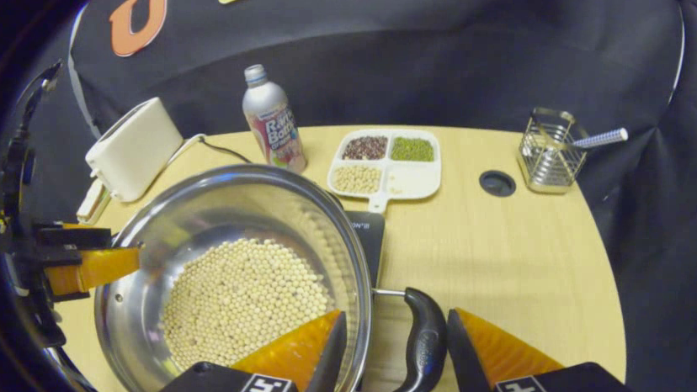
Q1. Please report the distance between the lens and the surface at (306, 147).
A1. 48.0 centimeters

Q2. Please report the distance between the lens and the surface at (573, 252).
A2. 23.2 centimeters

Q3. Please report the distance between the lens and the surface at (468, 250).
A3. 27.3 centimeters

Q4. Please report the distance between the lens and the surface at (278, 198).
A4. 20.6 centimeters

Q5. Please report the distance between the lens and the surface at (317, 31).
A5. 43.8 centimeters

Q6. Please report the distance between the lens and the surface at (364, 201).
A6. 35.3 centimeters

